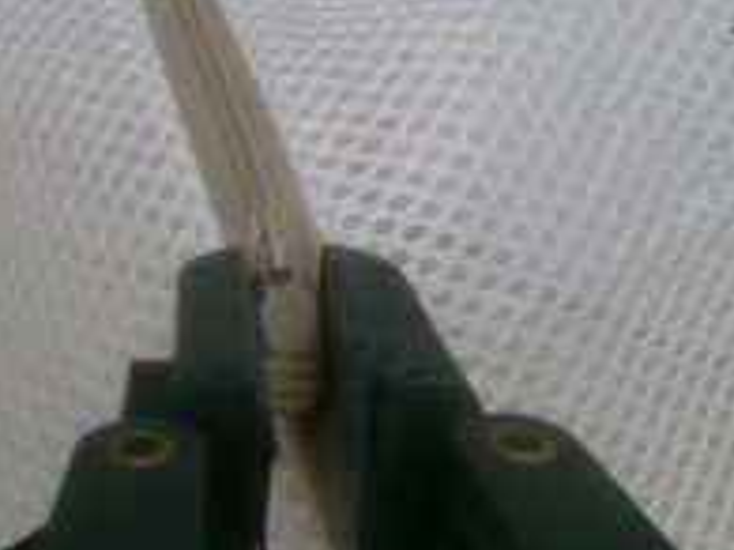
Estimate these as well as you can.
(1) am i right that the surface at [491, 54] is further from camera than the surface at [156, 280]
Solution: Yes
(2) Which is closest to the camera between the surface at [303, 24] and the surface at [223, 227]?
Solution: The surface at [223, 227]
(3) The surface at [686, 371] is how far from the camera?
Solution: 15.1 centimeters
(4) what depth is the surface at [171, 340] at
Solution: 10.8 centimeters
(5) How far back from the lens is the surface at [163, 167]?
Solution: 12.1 centimeters
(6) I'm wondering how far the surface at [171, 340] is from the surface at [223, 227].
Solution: 1.9 centimeters
